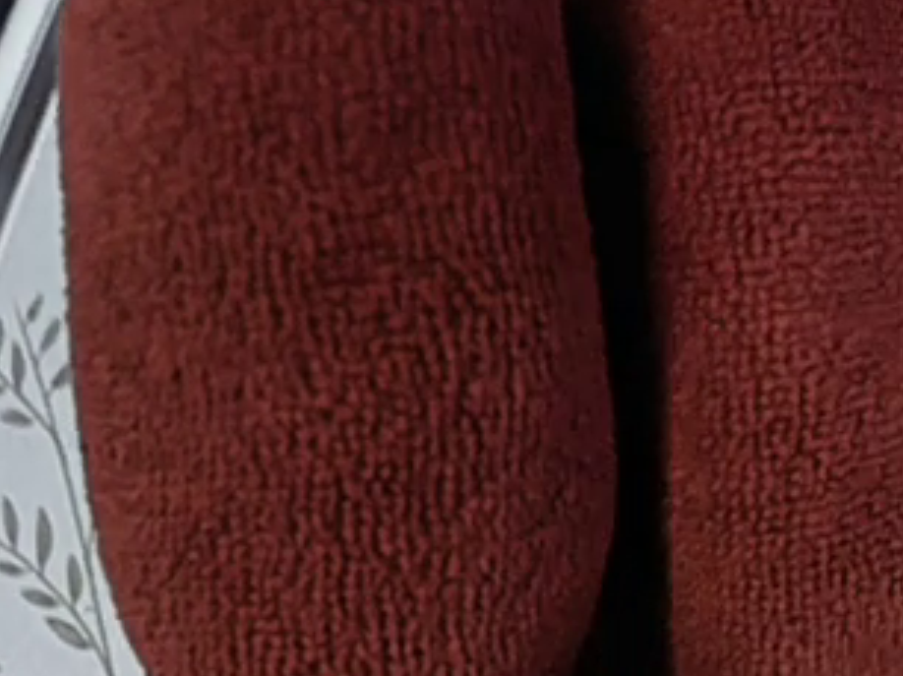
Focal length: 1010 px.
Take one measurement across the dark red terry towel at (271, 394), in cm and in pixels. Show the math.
Real size ~ 4.1 cm
Opposite edges: (77, 415), (602, 360)
Apparent size = sqrt((602 - 77)**2 + (415 - 360)**2) = 528 px
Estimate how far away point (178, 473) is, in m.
0.071
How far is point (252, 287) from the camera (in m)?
0.069
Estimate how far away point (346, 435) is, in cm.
6.8
